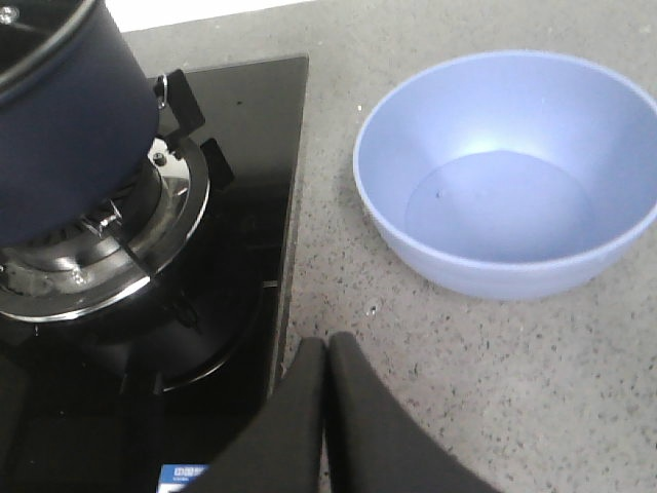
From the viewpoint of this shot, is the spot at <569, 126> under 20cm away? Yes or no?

No

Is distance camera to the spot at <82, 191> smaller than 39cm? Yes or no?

Yes

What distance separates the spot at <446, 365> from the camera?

Roughly 26cm

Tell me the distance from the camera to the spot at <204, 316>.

Roughly 30cm

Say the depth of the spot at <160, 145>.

Roughly 40cm

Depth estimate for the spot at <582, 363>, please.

Roughly 25cm

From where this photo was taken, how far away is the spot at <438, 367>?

Roughly 26cm

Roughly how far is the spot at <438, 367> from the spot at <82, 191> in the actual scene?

Roughly 21cm

